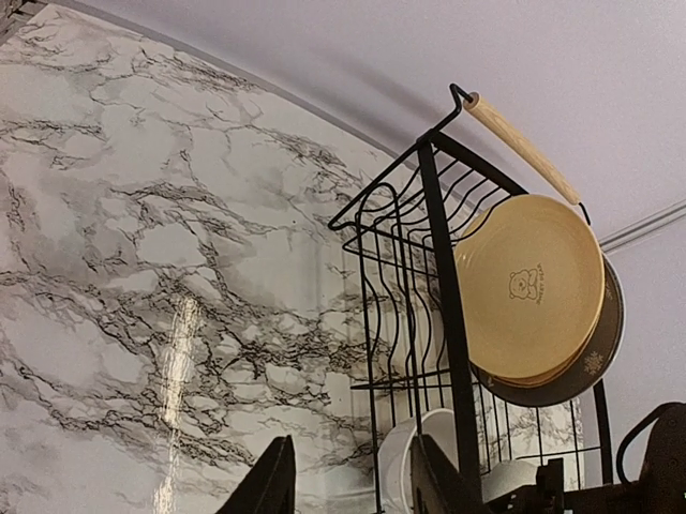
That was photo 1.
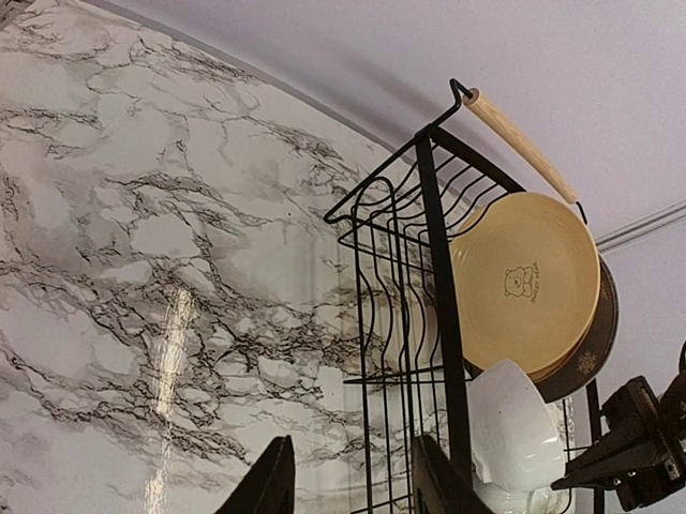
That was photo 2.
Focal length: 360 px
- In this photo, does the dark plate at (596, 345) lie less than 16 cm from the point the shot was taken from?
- no
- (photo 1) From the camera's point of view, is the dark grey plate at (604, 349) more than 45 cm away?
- no
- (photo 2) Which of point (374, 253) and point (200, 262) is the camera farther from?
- point (374, 253)
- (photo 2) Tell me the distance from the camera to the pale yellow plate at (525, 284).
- ~35.7 cm
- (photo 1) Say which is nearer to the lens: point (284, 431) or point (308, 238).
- point (284, 431)
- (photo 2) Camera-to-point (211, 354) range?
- ~26.2 cm
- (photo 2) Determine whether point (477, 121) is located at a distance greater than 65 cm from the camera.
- no
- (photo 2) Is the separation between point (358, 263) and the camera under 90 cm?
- yes
